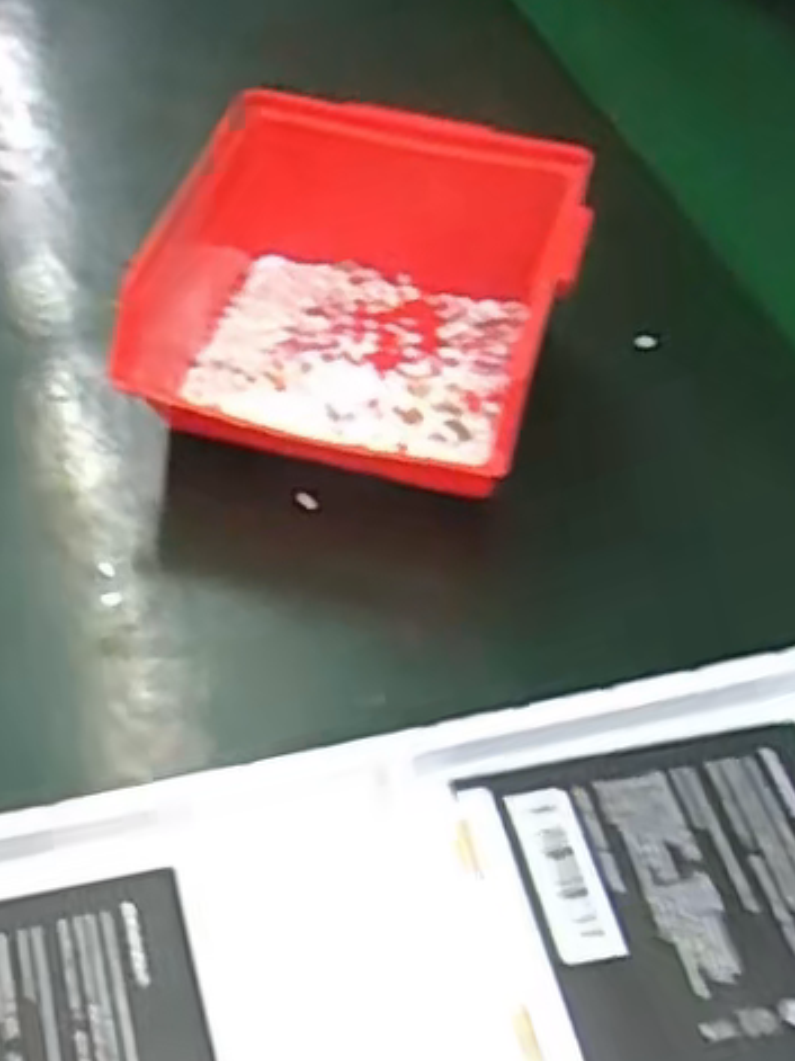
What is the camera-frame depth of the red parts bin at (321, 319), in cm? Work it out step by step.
Edge pixels: (139, 247), (542, 344)
True size parallel to the image plane ≈ 13.6 cm
Size in pixels = √((542 − 139)² + (344 − 247)²) = 415 px
Focal length ≈ 1340 px
Distance = focal length × true size ÷ size in pixels = 1340 × 13.6 ÷ 415 = 43.9 cm
